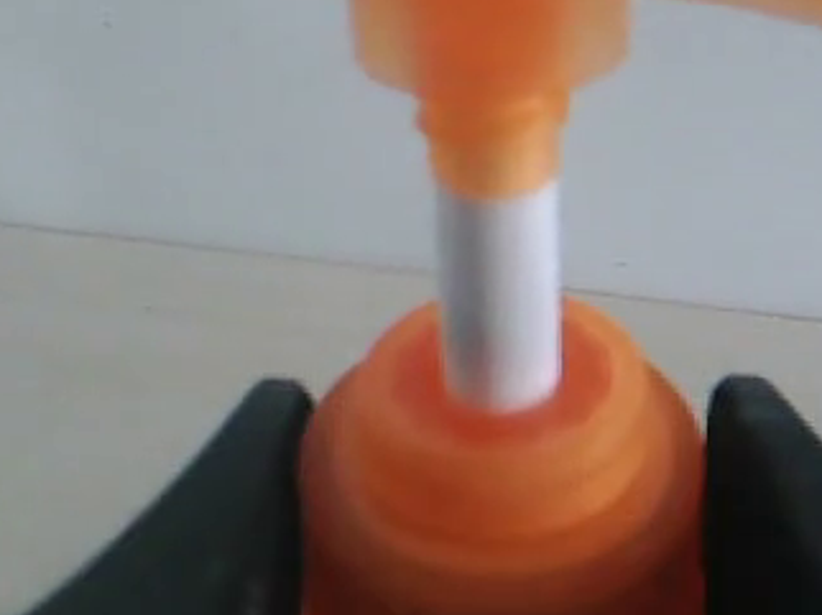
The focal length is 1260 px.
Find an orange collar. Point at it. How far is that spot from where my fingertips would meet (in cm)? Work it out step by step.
Where the fingertips would meet: pixel (519, 471), depth ≈ 12.0 cm
Orange collar: pixel (506, 575), depth ≈ 9.1 cm
Ahead = object depth − fingertip depth = 9.1 − 12.0 = -2.9 cm
Right of the fingertips ≈ -0.1 cm
Down from the fingertips ≈ 0.0 cm
Straight-line distance = √(ahead² + right² + down²) = √((-2.9)² + (-0.1)² + 0.0²) = 2.9 cm
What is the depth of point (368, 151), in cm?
54.3
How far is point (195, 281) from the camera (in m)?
0.571
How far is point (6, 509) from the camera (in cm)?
44.1
